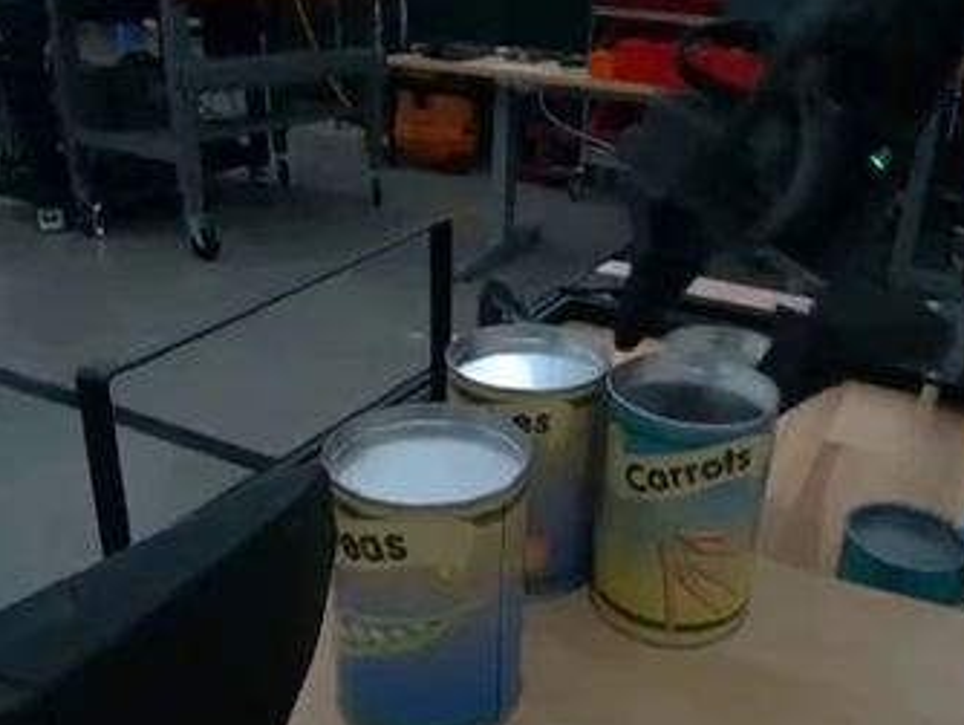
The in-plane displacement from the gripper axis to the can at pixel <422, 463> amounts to 6.7 cm to the left and 7.9 cm down.
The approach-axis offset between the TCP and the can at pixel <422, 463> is 17.6 cm.
